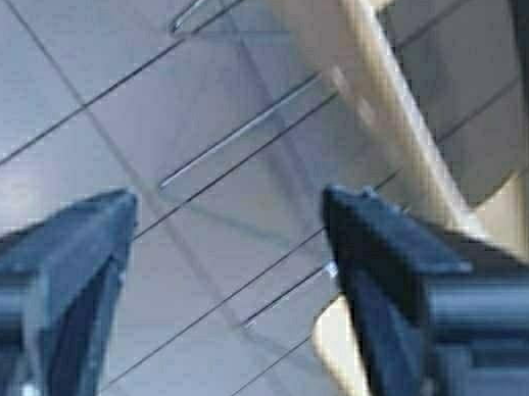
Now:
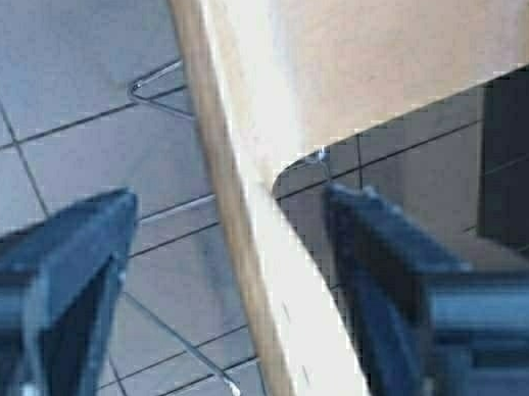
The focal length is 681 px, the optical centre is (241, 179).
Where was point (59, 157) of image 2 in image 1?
[125, 111]
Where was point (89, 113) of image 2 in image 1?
[142, 62]
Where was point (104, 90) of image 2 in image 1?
[148, 38]
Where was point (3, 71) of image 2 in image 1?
[57, 45]
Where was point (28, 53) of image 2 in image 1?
[73, 22]
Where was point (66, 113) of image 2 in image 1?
[121, 69]
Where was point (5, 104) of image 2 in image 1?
[66, 74]
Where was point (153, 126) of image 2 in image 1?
[199, 60]
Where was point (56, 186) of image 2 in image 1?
[130, 141]
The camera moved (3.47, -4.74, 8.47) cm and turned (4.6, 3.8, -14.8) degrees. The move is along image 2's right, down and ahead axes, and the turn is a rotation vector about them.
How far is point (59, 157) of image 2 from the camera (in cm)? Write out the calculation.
Match in image 1: (125, 111)
Lens distortion: small
Corrected for the turn = (125, 111) rotated by (-4.6, -3.8, 14.8) degrees = (94, 131)
Shift in x = 94 - 59 = 35 px
Pixels from centre = 94 - 241 = -147 px
Depth = (focal length × move right - pixels from centre × move ahead) / shift = (681 × 3.47 - (-147) × 8.47) / 35 = (2363.07 - (-1245.09)) / 35 = 3608.16 / 35 = 103.1 cm
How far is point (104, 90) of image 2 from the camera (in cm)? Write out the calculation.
Match in image 1: (148, 38)
Lens distortion: small
Corrected for the turn = (148, 38) rotated by (-4.6, -3.8, 14.8) degrees = (136, 68)
Shift in x = 136 - 104 = 32 px
Pixels from centre = 136 - 241 = -105 px
Depth = (focal length × move right - pixels from centre × move ahead) / shift = (681 × 3.47 - (-105) × 8.47) / 32 = (2363.07 - (-889.35)) / 32 = 3252.42 / 32 = 101.6 cm
